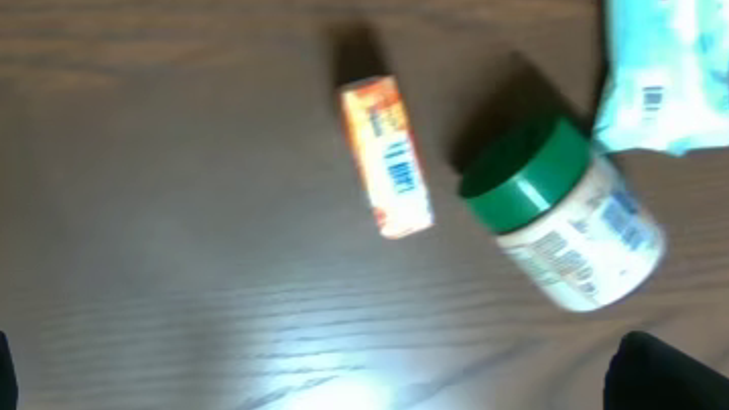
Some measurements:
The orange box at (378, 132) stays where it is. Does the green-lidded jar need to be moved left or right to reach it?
left
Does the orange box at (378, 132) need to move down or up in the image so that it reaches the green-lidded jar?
down
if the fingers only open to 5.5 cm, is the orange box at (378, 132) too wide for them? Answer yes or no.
no
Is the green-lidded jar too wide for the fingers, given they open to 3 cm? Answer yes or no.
yes
